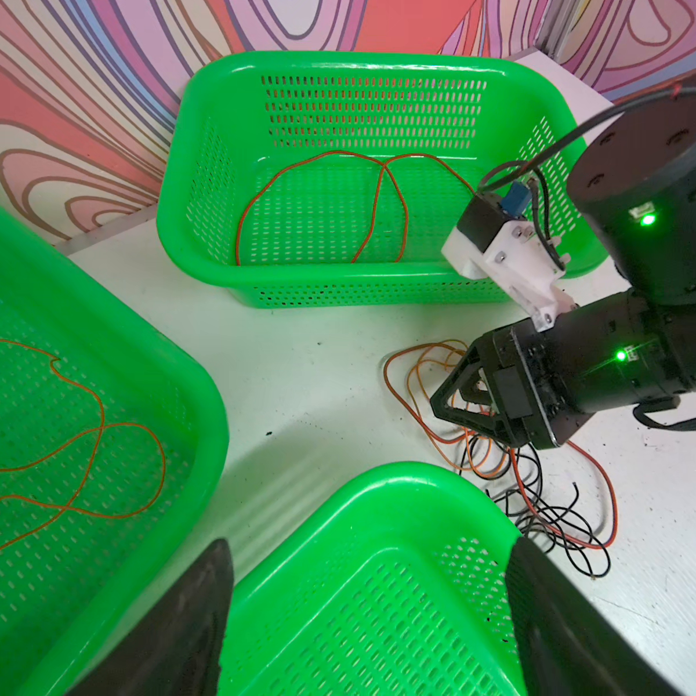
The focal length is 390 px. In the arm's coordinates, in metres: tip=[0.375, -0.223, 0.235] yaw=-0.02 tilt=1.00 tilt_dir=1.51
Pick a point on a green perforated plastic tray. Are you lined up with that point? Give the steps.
Green perforated plastic tray: pixel (373, 607)
Going straight down, the gripper lands at: (347, 579)
Error right in the picture ~ 0.019 m
Error up in the picture ~ -0.016 m
Picture right, in the arm's axes = (cos(yaw), sin(yaw)) = (cos(-0.02), sin(-0.02)) = (1.000, -0.020)
Picture up, in the arm's axes = (-sin(yaw), cos(yaw)) = (0.020, 1.000)
Move = error right * picture right + error up * picture up = 0.019 * (1.000, -0.020) + (-0.016) * (0.020, 1.000) = (0.019, -0.016) m
New position = tip + move = (0.375, -0.223) + (0.019, -0.016) = (0.394, -0.239) m
Length of the move = sqrt(0.019**2 + (-0.016)**2) = 0.025 m
Lined up (within 0.02 m)? 0.025 >= 0.02, so no
